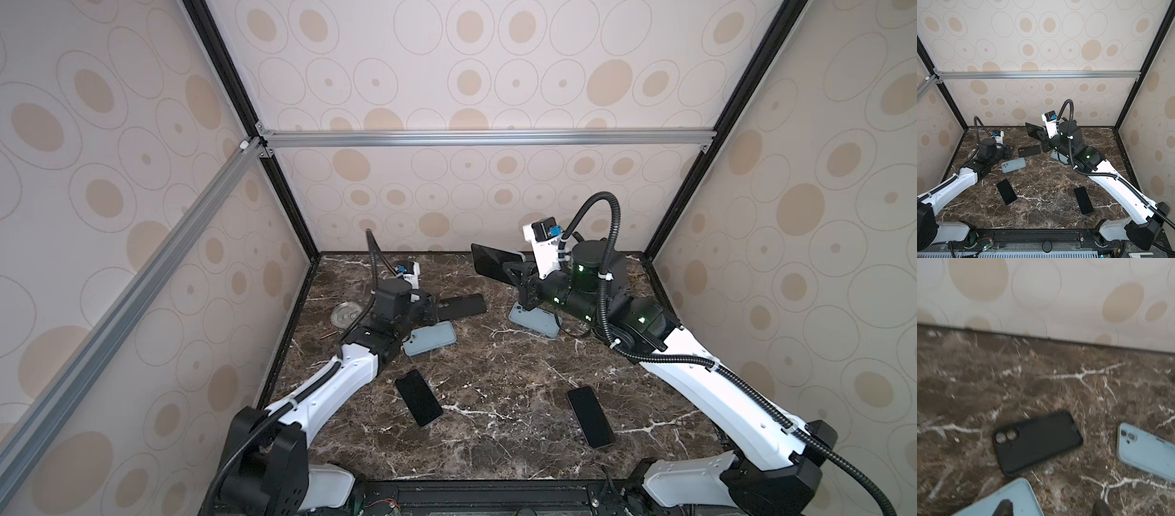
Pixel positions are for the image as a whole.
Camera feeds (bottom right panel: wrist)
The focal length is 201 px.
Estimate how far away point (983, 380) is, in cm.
36.6
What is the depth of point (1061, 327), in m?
0.511
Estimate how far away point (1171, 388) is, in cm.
53.8
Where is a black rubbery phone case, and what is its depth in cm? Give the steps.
Location: (1036, 441)
Edge pixels: (996, 457), (1074, 421)
Size in the image = √((1074 - 996)² + (457 - 421)²) = 86 px
True size ≈ 15.1 cm
Depth = focal length × true size / size in the image = 201 × 15.1 / 86 = 35.3 cm
